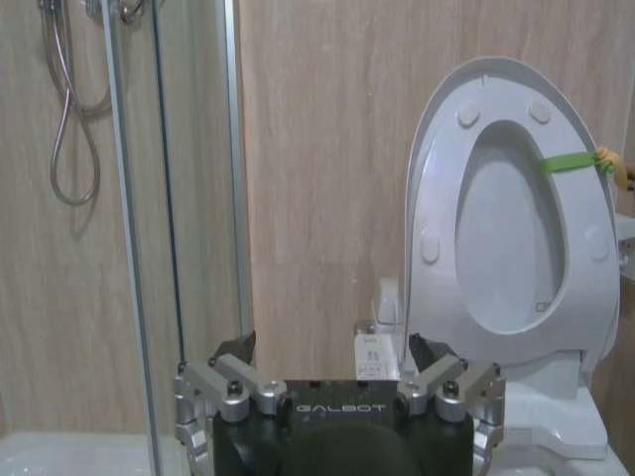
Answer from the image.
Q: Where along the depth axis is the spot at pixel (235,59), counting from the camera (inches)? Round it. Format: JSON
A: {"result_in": 35}
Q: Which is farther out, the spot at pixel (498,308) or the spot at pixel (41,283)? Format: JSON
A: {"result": "spot at pixel (41,283)"}
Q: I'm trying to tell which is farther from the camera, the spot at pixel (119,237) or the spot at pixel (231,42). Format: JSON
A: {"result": "spot at pixel (119,237)"}
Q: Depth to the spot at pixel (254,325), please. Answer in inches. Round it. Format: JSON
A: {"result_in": 39}
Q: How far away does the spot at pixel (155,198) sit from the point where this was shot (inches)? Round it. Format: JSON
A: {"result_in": 39}
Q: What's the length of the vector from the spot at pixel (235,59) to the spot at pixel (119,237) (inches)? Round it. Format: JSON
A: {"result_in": 22}
